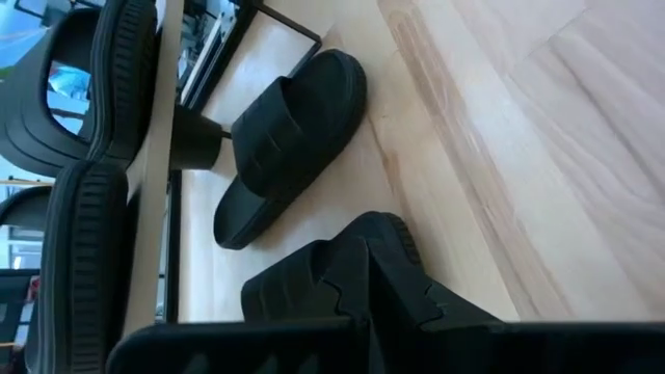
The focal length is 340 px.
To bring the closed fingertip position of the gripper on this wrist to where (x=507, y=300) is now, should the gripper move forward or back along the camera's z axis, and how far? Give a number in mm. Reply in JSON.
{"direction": "forward", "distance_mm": 53}

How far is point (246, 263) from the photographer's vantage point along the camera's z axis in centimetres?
38.7

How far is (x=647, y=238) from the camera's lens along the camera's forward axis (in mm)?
128

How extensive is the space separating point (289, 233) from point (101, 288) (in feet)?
0.608

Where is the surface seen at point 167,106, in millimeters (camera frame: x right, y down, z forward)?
(-93, -47, 186)

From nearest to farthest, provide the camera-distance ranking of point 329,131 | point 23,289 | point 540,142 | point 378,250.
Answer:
point 378,250 < point 540,142 < point 329,131 < point 23,289

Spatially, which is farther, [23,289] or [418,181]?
[23,289]

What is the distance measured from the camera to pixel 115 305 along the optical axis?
15.6cm

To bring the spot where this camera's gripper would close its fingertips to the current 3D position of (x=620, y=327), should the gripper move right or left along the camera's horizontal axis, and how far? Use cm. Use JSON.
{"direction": "right", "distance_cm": 1.9}

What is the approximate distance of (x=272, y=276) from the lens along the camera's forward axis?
230mm

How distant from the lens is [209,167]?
546mm

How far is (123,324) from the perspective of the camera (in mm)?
151

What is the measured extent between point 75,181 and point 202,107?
53.6cm

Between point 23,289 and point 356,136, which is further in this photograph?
point 23,289

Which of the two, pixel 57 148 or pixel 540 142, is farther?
pixel 57 148

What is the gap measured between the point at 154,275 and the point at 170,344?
140 millimetres

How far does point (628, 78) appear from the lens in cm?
14.1

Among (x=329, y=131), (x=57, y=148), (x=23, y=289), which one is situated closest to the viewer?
(x=57, y=148)

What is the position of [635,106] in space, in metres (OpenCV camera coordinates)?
(0.124, -0.035, 0.138)

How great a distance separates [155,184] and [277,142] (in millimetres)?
119

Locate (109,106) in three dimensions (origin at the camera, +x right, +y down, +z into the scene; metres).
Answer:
(-0.116, -0.043, 0.171)

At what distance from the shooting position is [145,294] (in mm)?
151

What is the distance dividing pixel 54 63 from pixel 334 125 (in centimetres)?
18.3

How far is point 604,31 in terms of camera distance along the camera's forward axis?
151 millimetres

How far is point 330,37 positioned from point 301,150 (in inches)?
5.36

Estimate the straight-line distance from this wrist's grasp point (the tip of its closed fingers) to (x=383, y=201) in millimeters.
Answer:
131

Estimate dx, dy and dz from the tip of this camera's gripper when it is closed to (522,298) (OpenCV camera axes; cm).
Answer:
(7.8, 3.2, 4.8)
